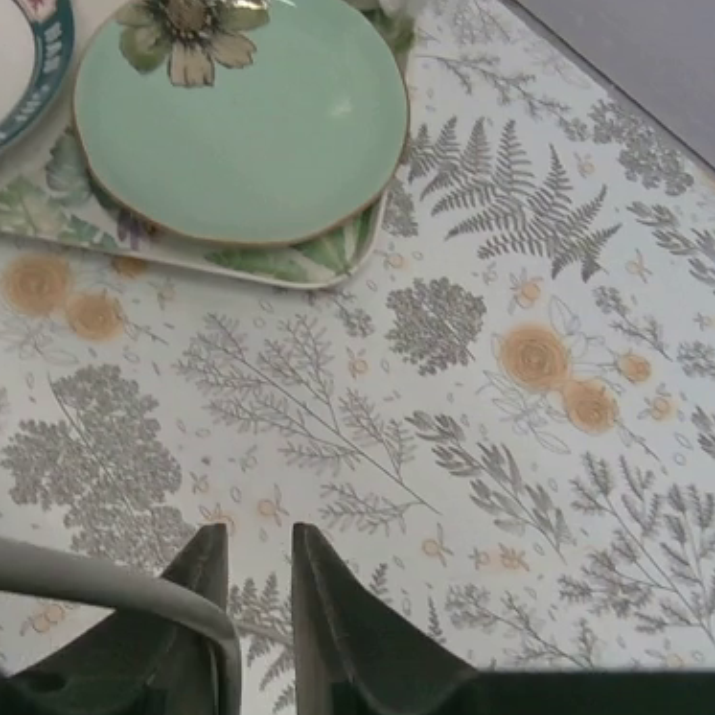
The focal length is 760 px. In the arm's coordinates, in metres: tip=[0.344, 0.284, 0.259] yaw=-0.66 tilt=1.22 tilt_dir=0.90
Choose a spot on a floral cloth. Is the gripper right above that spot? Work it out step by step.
Floral cloth: pixel (574, 426)
Where the gripper would land: (249, 649)
Gap right in the picture ≈ 0.180 m
Gap up in the picture ≈ 0.121 m
Picture right, in the arm's axes = (cos(yaw), sin(yaw)) = (cos(-0.66), sin(-0.66)) = (0.790, -0.613)
Picture up, in the arm's axes = (-sin(yaw), cos(yaw)) = (0.613, 0.790)
Move = gap right × picture right + gap up × picture up = 0.180 × (0.790, -0.613) + 0.121 × (0.613, 0.790) = (0.216, -0.015) m
Goal = tip + move = (0.344, 0.284) + (0.216, -0.015) = (0.560, 0.269) m
Distance to move = √(0.216² + (-0.015)²) = 0.217 m
Lined up (within 0.02 m)? 0.217 ≥ 0.02, so no
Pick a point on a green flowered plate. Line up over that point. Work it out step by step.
Green flowered plate: pixel (240, 106)
Where the gripper would land: (249, 649)
Gap right in the picture ≈ -0.008 m
Gap up in the picture ≈ 0.318 m
Picture right, in the arm's axes = (cos(yaw), sin(yaw)) = (cos(-0.66), sin(-0.66)) = (0.790, -0.613)
Picture up, in the arm's axes = (-sin(yaw), cos(yaw)) = (0.613, 0.790)
Move = gap right × picture right + gap up × picture up = -0.008 × (0.790, -0.613) + 0.318 × (0.613, 0.790) = (0.189, 0.256) m
Goal = tip + move = (0.344, 0.284) + (0.189, 0.256) = (0.533, 0.540) m
Distance to move = √(0.189² + 0.256²) = 0.318 m
Lined up to begin with (within 0.02 m)? 0.318 ≥ 0.02, so no
